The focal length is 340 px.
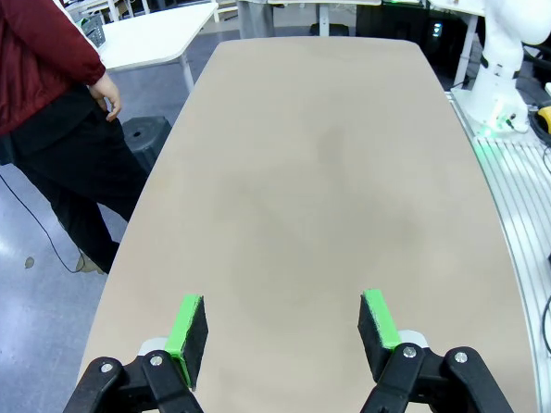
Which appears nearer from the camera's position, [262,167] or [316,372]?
[316,372]

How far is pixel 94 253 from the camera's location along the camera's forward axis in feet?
3.930

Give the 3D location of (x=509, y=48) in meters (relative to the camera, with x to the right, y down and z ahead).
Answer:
(0.587, -0.404, 0.633)

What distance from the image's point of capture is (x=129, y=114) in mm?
2359

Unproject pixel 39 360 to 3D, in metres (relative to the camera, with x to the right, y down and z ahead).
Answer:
(-1.129, 0.722, 1.195)

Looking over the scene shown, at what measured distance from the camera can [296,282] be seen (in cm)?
42.8

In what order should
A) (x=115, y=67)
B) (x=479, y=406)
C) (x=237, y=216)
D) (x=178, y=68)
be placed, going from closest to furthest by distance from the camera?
(x=479, y=406), (x=237, y=216), (x=115, y=67), (x=178, y=68)

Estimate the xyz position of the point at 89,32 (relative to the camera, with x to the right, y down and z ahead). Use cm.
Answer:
(-73.8, -69.0, 106.4)

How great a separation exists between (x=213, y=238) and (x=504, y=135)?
0.815 meters

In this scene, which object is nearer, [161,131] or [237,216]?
[237,216]

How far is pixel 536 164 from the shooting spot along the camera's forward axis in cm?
71.2

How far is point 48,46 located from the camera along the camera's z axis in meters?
0.540

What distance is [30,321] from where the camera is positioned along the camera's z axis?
1.325m

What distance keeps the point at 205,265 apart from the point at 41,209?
6.444 feet

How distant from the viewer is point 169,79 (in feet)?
8.718

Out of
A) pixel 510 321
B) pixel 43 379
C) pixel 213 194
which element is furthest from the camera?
pixel 43 379

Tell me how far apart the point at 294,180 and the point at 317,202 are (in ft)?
0.197

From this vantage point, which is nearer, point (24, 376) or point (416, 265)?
point (416, 265)

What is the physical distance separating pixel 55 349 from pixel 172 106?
1807 millimetres

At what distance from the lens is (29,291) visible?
4.716 ft

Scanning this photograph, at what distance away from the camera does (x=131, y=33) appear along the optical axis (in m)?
1.169

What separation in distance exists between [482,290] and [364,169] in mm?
271

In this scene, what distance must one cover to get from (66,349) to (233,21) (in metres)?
3.503
